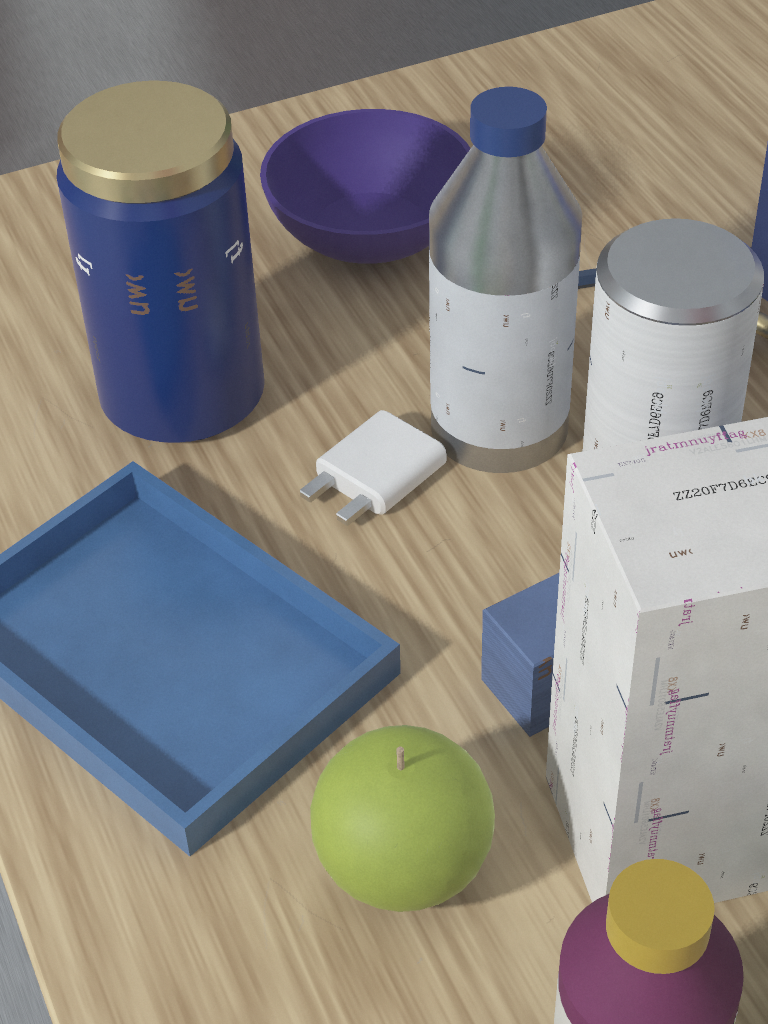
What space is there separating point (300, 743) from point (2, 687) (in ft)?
0.40

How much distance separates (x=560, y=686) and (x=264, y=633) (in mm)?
153

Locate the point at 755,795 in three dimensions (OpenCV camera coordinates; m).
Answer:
(0.124, 0.095, 0.586)

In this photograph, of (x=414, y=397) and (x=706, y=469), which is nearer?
(x=706, y=469)

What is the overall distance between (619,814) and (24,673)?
10.36 inches

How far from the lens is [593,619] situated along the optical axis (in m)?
0.56

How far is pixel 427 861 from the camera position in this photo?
1.951 ft

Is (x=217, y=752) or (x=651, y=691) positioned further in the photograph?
(x=217, y=752)

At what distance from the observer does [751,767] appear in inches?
22.57

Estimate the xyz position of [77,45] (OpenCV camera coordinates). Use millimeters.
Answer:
(-416, -633, 2382)

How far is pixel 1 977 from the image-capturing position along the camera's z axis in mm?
1399

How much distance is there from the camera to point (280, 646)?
717mm

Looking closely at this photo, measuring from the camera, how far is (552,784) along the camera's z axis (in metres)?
0.66

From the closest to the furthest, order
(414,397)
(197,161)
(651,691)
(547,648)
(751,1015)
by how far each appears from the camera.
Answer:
(651,691) → (751,1015) → (547,648) → (197,161) → (414,397)

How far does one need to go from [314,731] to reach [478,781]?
0.291ft

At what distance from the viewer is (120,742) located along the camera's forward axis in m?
0.69

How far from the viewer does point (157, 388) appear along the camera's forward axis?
77.6cm
